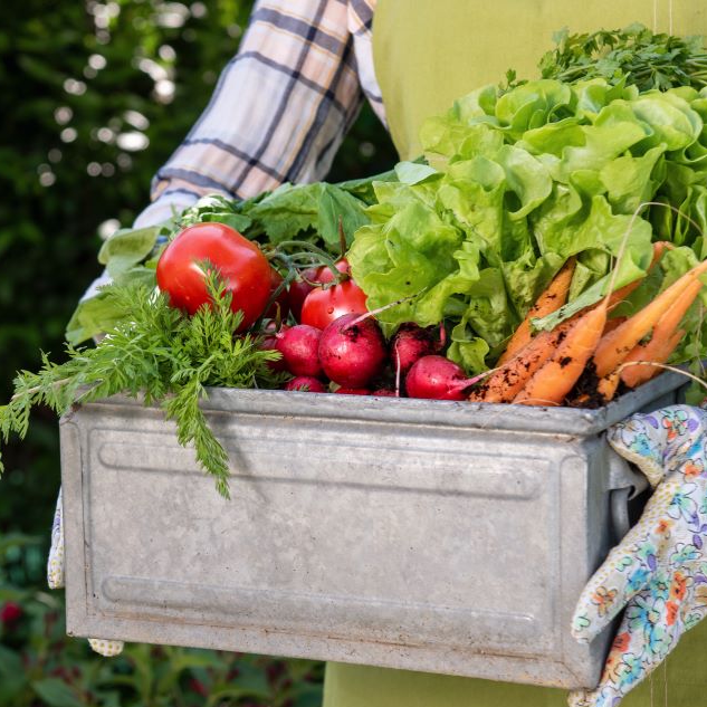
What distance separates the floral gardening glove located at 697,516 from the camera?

It's roughly 115.2cm from the lens.

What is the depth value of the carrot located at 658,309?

The carrot located at 658,309 sits about 116.3cm away.

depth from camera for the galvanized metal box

Its depth is about 116.5cm.

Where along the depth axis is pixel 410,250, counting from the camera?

Approximately 121.2cm.

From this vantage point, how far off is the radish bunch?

Depth: 124.0cm.

